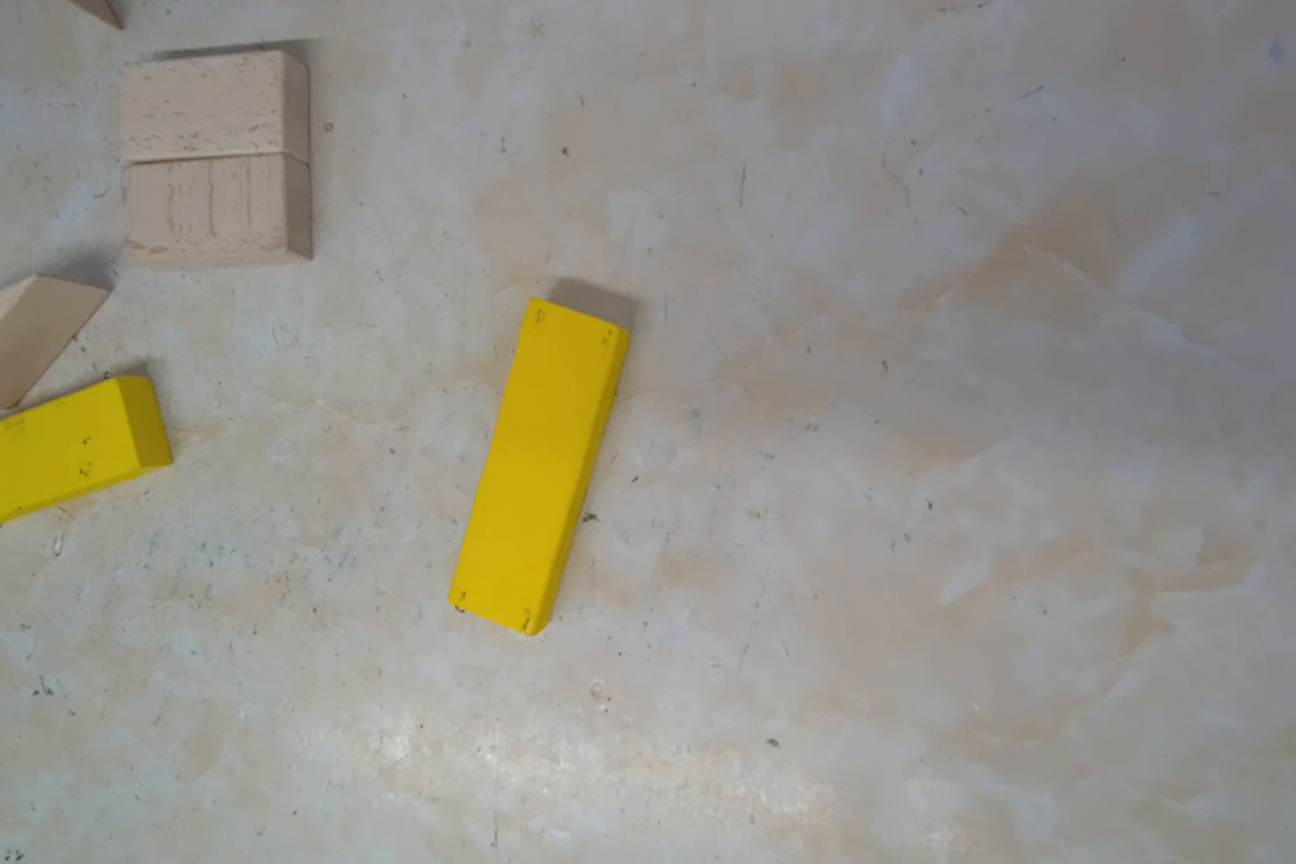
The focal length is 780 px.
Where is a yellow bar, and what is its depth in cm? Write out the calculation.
Pixel: (41, 456)
Opposite edges: (25, 410), (58, 503)
Span in pixels = √((58 − 25)² + (503 − 410)²) = 99 px
Physical span ≈ 3.1 cm
Distance from the camera = focal length × physical span ÷ span in pixels = 780 × 3.1 ÷ 99 = 24.4 cm
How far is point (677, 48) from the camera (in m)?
0.230
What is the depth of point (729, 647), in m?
0.235
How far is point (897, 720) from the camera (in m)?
0.227
